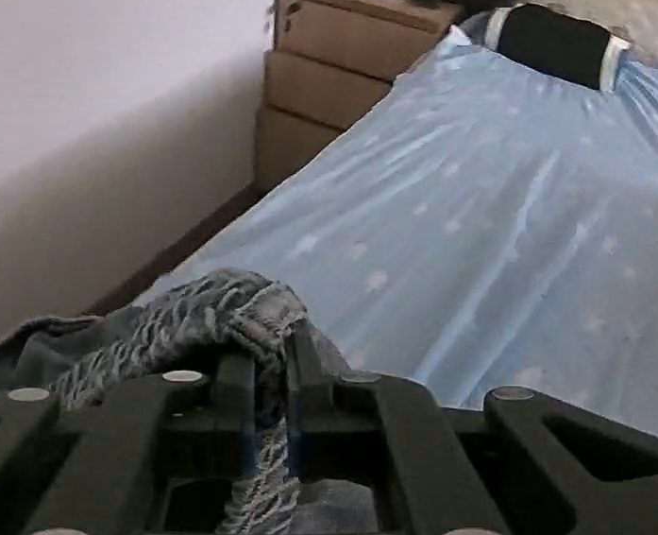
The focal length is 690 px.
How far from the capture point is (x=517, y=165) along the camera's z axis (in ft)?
3.213

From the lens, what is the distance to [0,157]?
987 millimetres

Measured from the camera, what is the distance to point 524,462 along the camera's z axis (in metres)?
0.078

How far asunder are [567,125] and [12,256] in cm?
95.4

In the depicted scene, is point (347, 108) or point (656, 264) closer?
point (656, 264)

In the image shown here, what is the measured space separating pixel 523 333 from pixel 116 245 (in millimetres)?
885

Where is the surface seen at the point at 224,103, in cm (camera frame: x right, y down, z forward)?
(-22.1, -34.6, 145.0)

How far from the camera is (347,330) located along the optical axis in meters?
0.700

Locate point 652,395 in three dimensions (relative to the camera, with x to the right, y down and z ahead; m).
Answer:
(0.333, 0.139, 0.663)

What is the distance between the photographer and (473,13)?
1370 mm

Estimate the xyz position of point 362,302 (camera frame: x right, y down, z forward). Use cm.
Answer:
(3.6, 3.6, 73.5)

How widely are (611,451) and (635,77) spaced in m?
1.379

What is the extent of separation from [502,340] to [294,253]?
0.818 ft

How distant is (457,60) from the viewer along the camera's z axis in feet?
4.092

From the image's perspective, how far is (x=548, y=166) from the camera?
987mm

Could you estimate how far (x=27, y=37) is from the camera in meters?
0.925

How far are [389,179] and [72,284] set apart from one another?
0.679 m

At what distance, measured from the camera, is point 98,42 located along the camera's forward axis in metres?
1.060

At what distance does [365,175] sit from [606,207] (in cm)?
34.1
